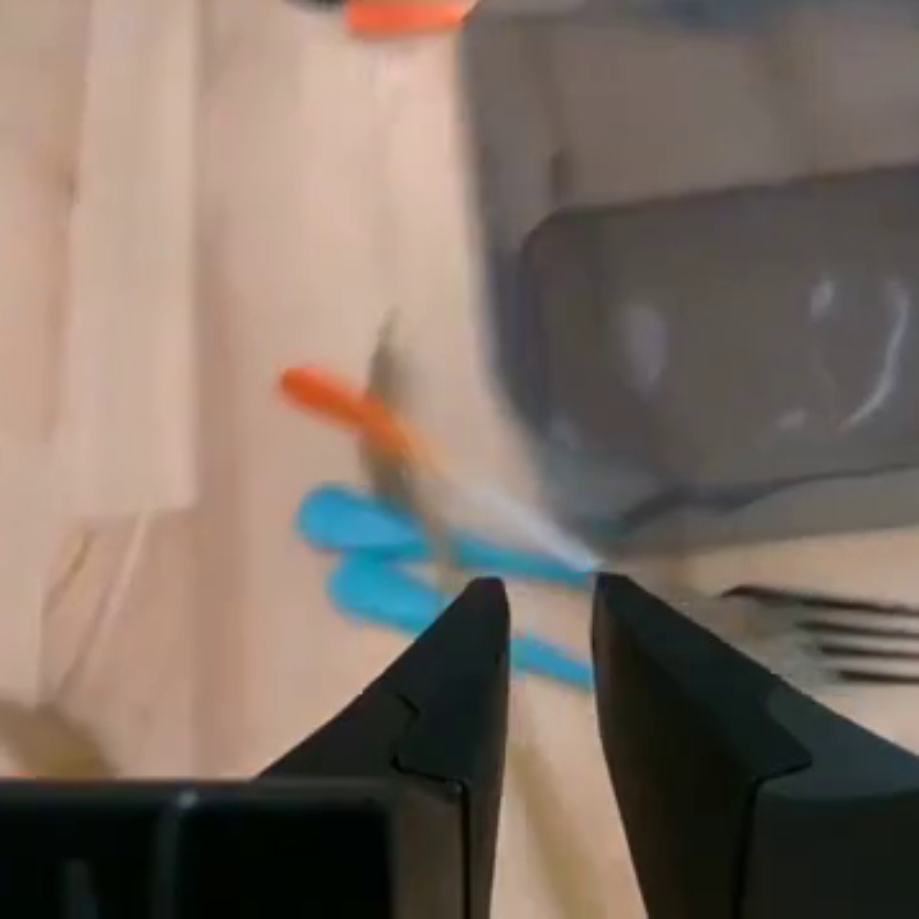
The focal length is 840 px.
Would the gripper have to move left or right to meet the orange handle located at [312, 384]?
left
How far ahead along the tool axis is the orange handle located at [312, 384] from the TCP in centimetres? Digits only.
16.0
